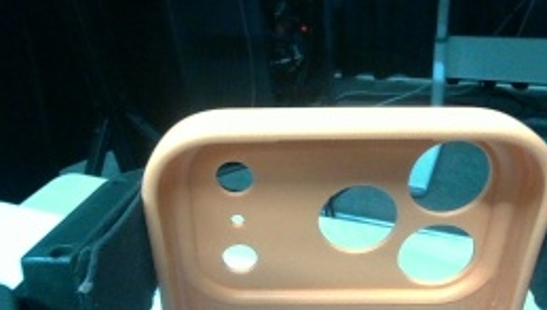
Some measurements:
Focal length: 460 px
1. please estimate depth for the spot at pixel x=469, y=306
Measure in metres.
0.091 metres
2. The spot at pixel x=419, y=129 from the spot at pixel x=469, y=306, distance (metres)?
0.042 metres
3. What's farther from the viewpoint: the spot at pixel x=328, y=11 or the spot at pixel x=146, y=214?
the spot at pixel x=328, y=11
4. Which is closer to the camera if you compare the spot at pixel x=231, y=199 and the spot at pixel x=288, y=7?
the spot at pixel x=231, y=199
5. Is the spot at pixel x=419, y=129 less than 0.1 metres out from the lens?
yep
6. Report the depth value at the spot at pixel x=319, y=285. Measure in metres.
0.093 metres
